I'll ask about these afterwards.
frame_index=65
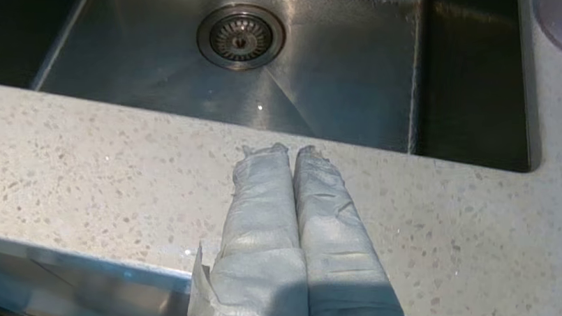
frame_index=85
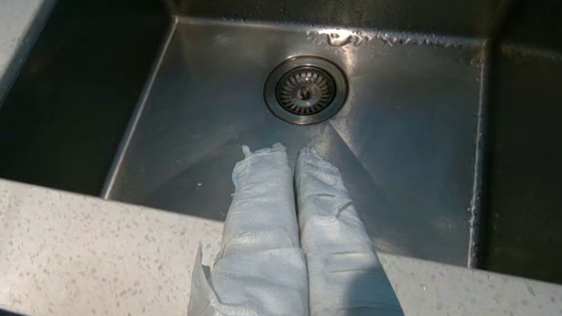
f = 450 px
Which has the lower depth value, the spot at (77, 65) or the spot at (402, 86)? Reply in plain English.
Comparing the spot at (77, 65) with the spot at (402, 86), the nearer to the camera is the spot at (77, 65).
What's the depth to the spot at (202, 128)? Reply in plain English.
The range from the camera to the spot at (202, 128) is 59.0 centimeters.
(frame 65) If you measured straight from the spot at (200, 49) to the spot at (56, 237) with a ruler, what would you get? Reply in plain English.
The estimated distance from the spot at (56, 237) to the spot at (200, 49) is 37.2 centimeters.
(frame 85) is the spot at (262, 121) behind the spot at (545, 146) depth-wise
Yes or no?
yes
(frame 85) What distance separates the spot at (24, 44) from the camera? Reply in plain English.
The spot at (24, 44) sits 42.3 centimeters from the camera.
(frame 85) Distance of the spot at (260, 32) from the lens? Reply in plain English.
Looking through the camera, the spot at (260, 32) is about 64.9 centimeters away.
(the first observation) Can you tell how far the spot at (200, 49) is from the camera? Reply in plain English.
The spot at (200, 49) appears at a camera distance of 54.9 centimeters.
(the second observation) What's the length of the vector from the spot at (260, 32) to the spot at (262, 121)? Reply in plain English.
The 3D distance between the spot at (260, 32) and the spot at (262, 121) comes to 14.5 centimeters.
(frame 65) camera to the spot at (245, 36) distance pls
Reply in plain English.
The image puts the spot at (245, 36) at a depth of 55.9 centimeters.
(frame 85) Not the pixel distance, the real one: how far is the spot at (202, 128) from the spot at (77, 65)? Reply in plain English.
Taking depth into account, the spot at (202, 128) and the spot at (77, 65) are 16.9 centimeters apart.
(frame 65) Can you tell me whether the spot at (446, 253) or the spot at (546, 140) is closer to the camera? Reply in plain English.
Weighing the spot at (446, 253) against the spot at (546, 140) for camera distance, the nearer is the spot at (446, 253).
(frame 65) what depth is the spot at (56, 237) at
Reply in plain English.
The image puts the spot at (56, 237) at a depth of 21.9 centimeters.
